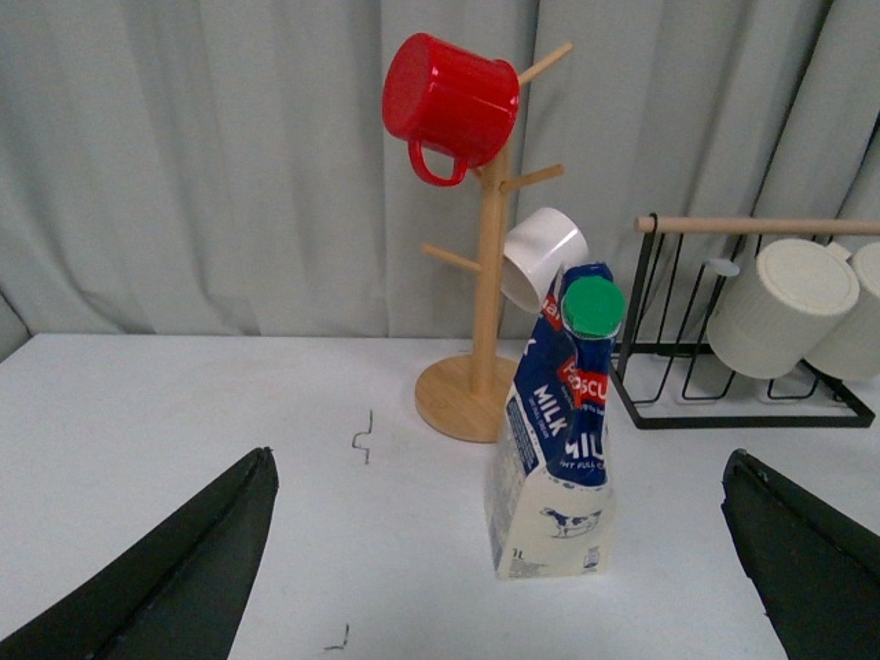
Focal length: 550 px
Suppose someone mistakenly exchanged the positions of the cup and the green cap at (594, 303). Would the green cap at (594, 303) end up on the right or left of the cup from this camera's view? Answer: left
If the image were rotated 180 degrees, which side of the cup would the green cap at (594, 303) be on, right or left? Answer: left
